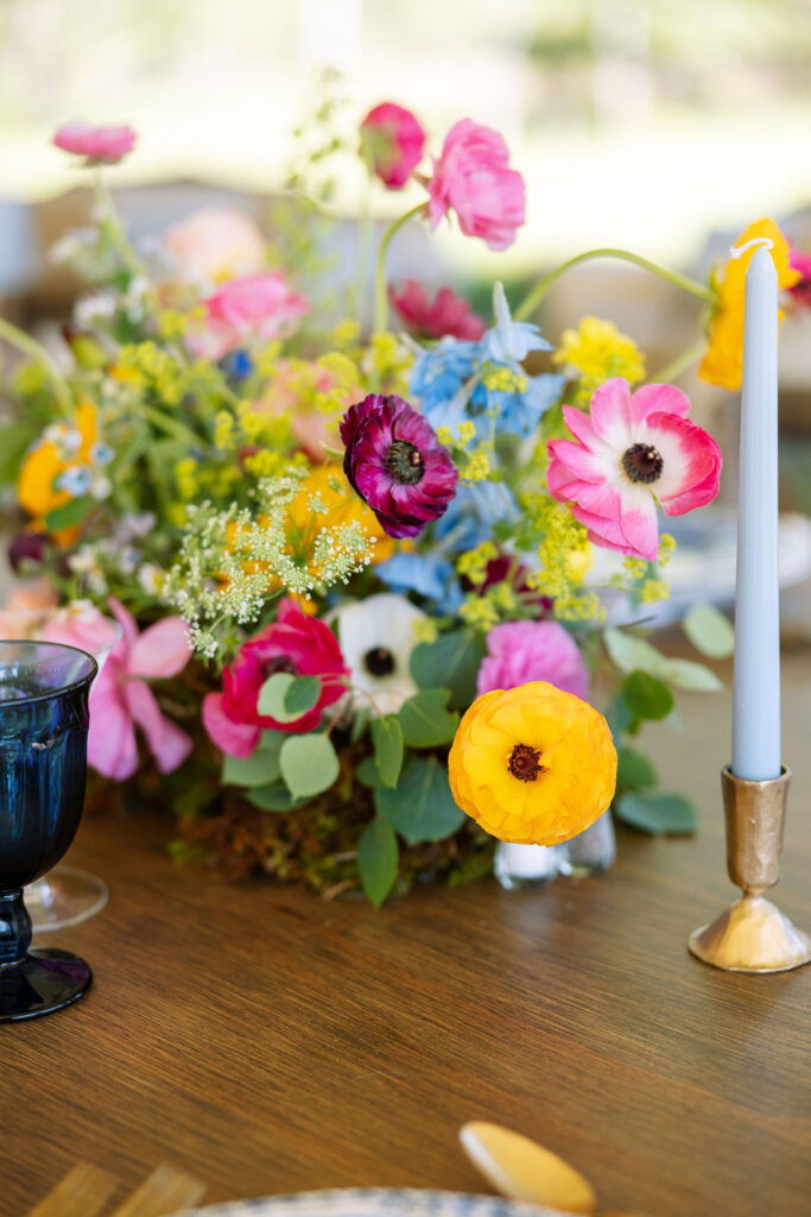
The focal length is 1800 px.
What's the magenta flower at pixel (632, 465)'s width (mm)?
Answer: About 71 millimetres across.
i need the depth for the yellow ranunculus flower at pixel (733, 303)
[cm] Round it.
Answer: It's about 87 centimetres away.
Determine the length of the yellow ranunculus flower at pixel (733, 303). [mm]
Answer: Approximately 85 millimetres.
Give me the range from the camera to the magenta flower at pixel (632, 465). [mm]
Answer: I'd estimate 793 millimetres.
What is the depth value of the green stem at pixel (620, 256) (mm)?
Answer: Depth: 874 millimetres.
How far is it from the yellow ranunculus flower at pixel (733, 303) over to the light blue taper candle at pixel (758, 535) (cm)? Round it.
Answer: About 14 centimetres, straight-line.
